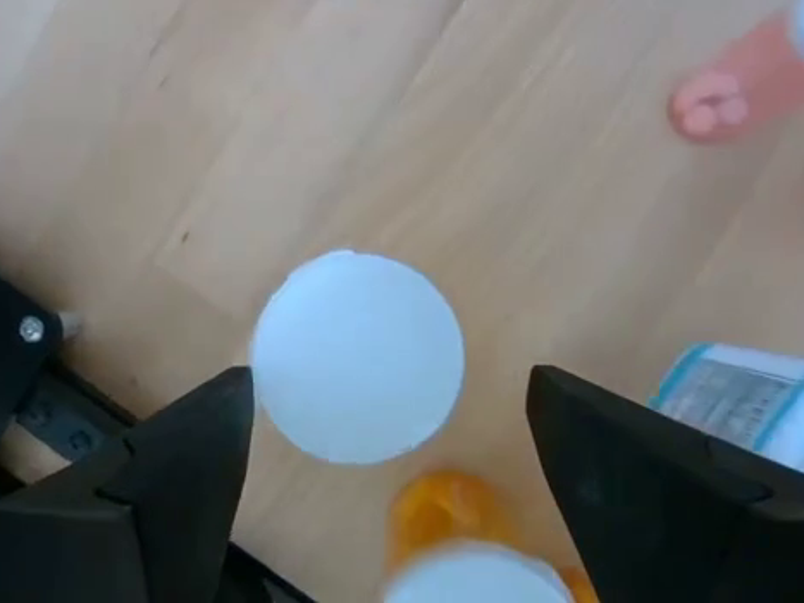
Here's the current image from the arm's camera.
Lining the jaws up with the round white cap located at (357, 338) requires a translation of 5 mm to the left and 7 mm up.
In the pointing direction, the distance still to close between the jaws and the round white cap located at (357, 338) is 12 mm.
